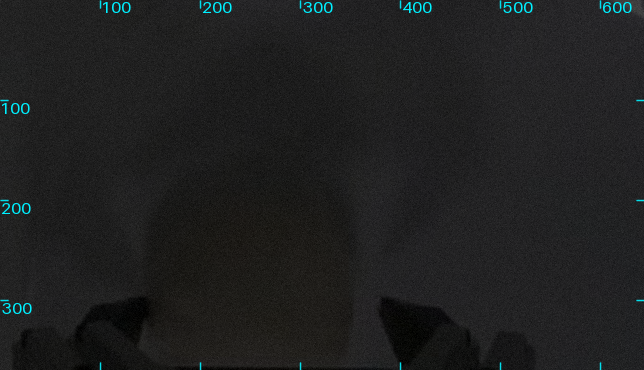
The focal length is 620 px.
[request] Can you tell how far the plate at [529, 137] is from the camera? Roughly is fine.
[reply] ~278 mm
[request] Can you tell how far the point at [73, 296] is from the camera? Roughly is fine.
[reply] ~226 mm
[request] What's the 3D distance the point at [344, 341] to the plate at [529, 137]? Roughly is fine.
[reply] ~118 mm
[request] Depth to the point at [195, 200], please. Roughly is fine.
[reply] ~240 mm
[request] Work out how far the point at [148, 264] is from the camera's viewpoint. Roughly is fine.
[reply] ~248 mm
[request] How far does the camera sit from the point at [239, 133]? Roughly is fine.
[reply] ~242 mm
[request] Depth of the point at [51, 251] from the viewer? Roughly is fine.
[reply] ~222 mm
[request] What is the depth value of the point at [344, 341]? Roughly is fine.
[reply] ~273 mm
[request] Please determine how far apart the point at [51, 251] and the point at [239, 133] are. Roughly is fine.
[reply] ~85 mm
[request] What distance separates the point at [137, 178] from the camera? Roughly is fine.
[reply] ~226 mm
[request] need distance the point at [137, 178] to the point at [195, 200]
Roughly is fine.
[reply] ~25 mm
